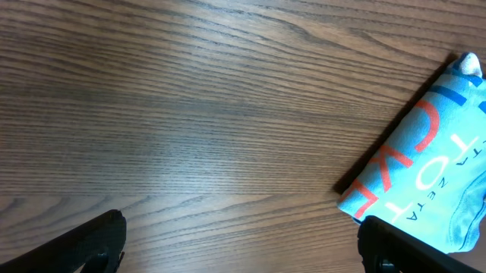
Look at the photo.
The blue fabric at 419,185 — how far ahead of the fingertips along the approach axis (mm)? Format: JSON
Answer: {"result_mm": 125}
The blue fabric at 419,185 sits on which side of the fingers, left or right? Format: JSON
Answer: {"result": "right"}
